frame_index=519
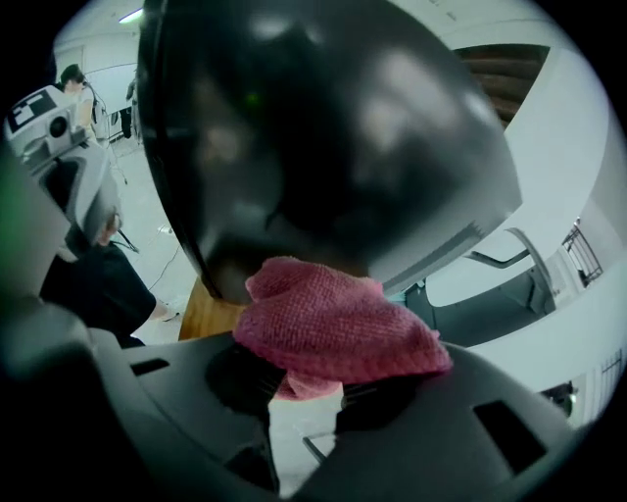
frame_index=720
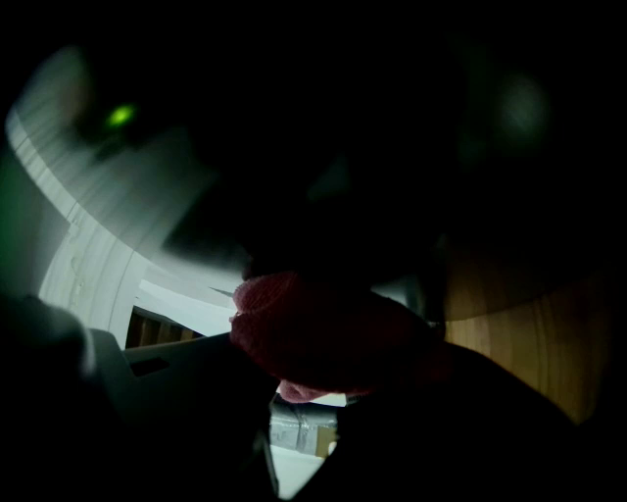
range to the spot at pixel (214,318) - 881 mm
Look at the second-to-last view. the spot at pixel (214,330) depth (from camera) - 330 mm
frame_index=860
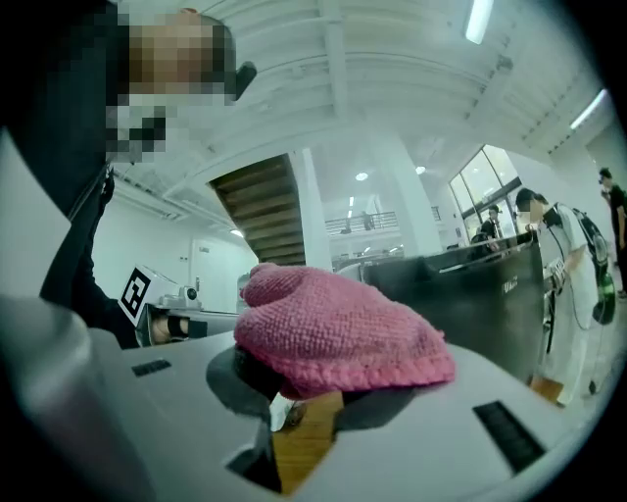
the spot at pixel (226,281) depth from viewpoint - 3771 mm
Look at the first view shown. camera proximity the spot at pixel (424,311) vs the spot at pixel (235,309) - The spot at pixel (235,309)
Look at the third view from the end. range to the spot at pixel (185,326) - 303 mm
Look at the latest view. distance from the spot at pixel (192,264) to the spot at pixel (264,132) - 3037 mm
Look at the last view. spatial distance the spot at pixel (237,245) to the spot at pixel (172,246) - 2132 mm
